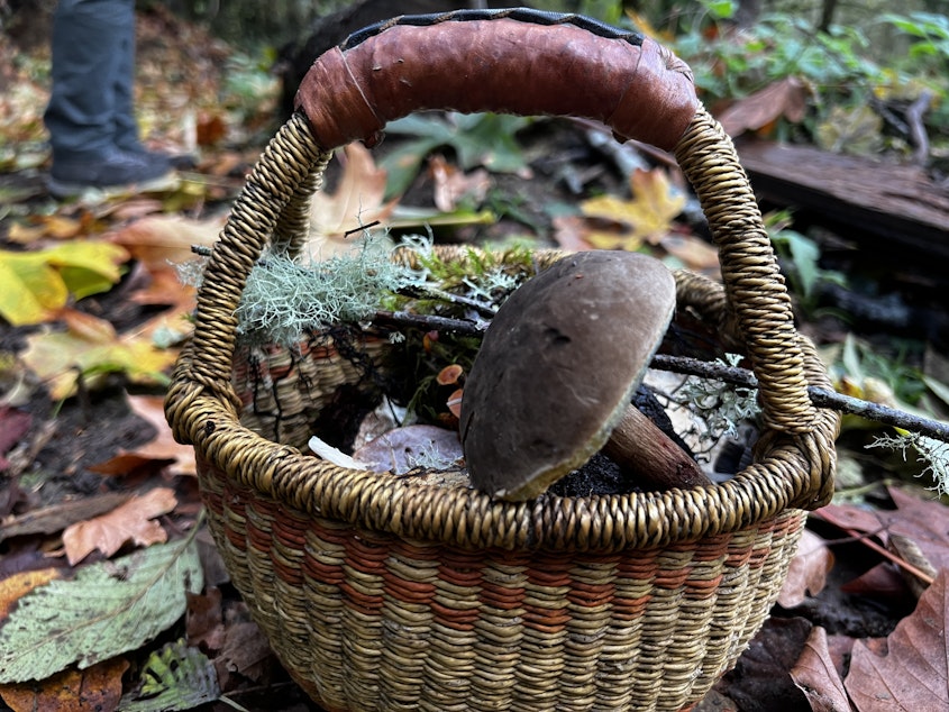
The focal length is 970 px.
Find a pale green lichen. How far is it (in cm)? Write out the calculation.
Location: (318, 293)
Edges: (235, 313), (417, 273)
Size in pixels = sqrt((417 - 235)^2 + (313 - 273)^2) = 186 px
Real size: about 8.5 cm
Distance from the camera = focal length * real size / size in pixels = 970 * 8.5 / 186 = 44.3 cm
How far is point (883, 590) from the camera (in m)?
0.50
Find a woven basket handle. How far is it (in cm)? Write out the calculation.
Location: (510, 85)
Edges: (281, 130), (748, 189)
Size in pixels = sqrt((748 - 281)^2 + (189 - 130)^2) = 471 px
Real size: about 17.2 cm
Distance from the camera = focal length * real size / size in pixels = 970 * 17.2 / 471 = 35.4 cm
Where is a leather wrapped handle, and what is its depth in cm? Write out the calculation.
Location: (499, 75)
Edges: (307, 75), (691, 75)
Size in pixels = 691 - 307 = 384 px
Real size: about 14.0 cm
Distance from the camera = focal length * real size / size in pixels = 970 * 14.0 / 384 = 35.4 cm
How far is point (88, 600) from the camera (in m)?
0.47
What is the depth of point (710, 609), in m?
0.35
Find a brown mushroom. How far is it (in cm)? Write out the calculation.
Location: (571, 379)
Edges: (508, 498), (636, 255)
Size in pixels = sqrt((636 - 508)^2 + (498 - 255)^2) = 275 px
Real size: about 9.1 cm
Distance from the camera = focal length * real size / size in pixels = 970 * 9.1 / 275 = 32.1 cm
